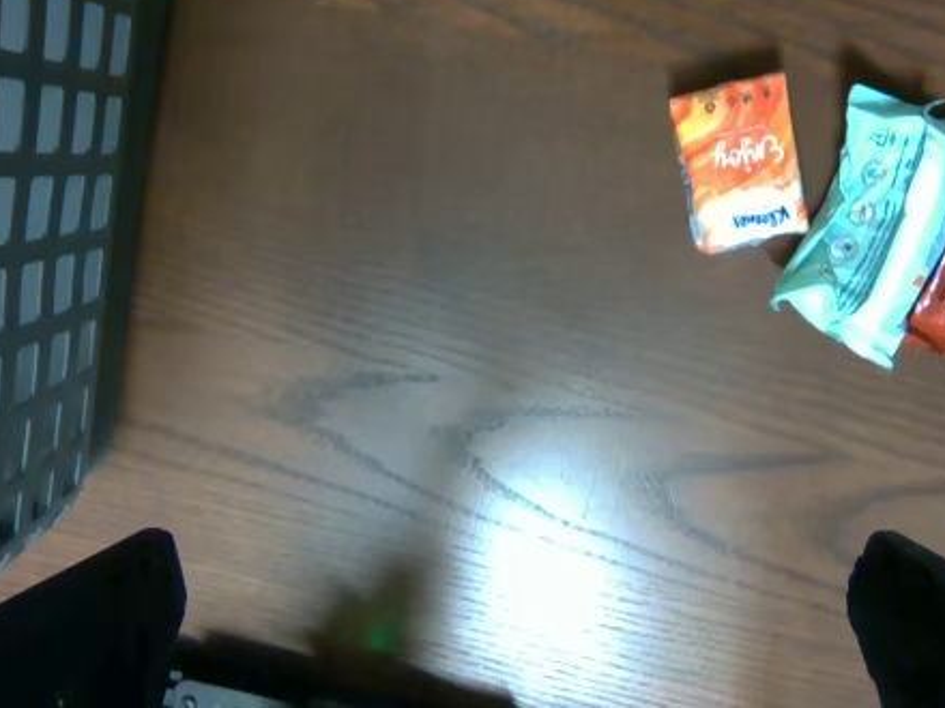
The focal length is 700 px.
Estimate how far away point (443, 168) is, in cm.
36.4
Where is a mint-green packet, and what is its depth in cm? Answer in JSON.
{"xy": [918, 157], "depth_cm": 30.2}
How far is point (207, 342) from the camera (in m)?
0.40
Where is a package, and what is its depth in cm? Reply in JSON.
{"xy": [735, 136], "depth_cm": 31.4}
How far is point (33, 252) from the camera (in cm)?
28.7
